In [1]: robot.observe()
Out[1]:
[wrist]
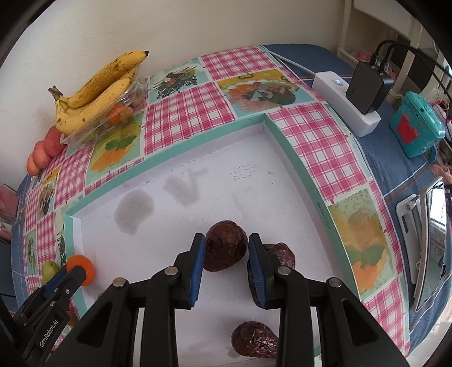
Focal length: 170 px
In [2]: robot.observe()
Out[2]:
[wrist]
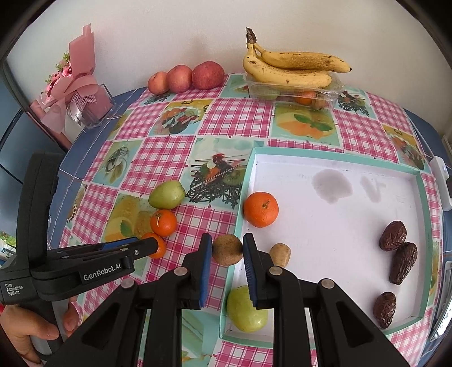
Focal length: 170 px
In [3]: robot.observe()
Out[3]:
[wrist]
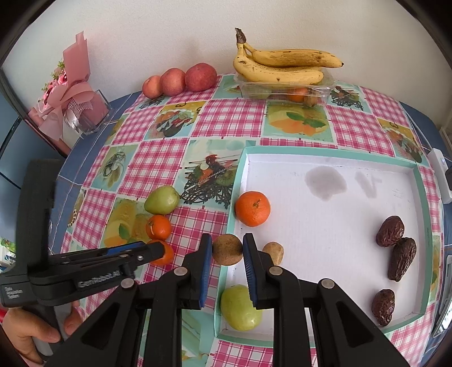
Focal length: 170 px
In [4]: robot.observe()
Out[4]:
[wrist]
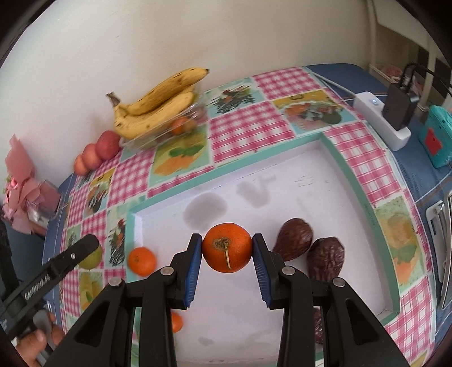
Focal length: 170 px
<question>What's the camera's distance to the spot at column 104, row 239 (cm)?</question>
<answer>27.0 cm</answer>
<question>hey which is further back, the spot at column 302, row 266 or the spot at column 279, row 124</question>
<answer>the spot at column 279, row 124</answer>
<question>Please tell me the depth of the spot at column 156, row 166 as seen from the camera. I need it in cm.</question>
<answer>29.1 cm</answer>
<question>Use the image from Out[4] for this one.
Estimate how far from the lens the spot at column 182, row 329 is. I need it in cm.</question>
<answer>15.8 cm</answer>
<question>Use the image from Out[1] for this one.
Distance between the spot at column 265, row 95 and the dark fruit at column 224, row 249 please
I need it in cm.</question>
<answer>20.2 cm</answer>
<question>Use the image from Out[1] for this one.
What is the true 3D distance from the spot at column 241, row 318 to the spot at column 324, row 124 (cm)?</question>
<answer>23.0 cm</answer>
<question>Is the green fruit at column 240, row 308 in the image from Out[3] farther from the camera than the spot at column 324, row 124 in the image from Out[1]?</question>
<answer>no</answer>
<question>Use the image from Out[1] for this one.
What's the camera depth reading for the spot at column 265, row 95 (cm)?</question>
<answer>20.5 cm</answer>
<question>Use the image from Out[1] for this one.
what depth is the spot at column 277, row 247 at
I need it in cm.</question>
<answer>12.5 cm</answer>
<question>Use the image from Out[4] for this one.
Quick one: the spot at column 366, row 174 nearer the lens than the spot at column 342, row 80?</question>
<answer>yes</answer>
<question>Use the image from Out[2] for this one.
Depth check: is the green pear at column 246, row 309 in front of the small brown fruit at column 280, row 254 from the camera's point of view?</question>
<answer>yes</answer>
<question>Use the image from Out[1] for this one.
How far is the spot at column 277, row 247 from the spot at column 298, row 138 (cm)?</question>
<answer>12.4 cm</answer>
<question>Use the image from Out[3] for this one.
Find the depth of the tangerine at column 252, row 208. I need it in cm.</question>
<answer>17.7 cm</answer>
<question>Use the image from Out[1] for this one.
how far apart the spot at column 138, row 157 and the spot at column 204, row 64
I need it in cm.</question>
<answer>23.3 cm</answer>
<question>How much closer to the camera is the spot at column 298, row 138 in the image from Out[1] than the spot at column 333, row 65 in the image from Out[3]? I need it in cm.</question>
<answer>2.8 cm</answer>
